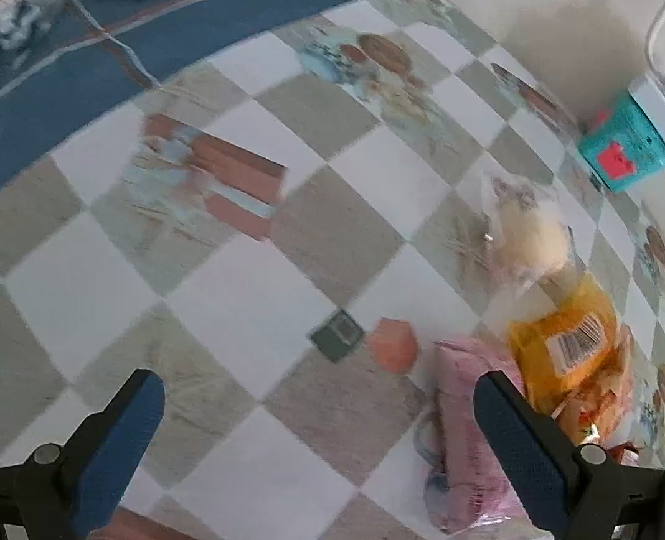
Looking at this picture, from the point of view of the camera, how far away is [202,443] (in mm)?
154

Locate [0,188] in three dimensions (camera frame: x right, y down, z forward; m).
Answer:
(-0.190, -0.047, 0.154)

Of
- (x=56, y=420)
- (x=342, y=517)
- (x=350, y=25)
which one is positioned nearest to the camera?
(x=56, y=420)

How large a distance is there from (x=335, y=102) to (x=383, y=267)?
122mm

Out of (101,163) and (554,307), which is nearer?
(101,163)

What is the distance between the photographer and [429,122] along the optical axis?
0.27 meters

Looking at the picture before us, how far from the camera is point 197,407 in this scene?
15.9 cm

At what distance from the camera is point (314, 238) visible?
0.677ft

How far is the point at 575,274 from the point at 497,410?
239 mm

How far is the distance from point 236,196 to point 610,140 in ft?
1.23

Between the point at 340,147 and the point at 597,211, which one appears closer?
the point at 340,147

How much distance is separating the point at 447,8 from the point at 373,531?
0.49m

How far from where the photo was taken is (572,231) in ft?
0.94

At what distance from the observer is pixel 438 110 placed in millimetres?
280

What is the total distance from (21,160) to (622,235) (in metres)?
0.52

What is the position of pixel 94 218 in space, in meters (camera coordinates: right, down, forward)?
(-0.124, -0.027, 0.170)

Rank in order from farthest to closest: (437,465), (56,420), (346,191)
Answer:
1. (346,191)
2. (437,465)
3. (56,420)

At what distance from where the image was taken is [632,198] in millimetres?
363

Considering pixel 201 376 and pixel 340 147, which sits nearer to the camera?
pixel 201 376

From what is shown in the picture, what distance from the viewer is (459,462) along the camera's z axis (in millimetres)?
163

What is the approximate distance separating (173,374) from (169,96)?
0.552 ft

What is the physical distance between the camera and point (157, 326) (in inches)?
6.50

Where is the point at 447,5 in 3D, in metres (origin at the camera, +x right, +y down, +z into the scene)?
(0.140, -0.312, 0.360)
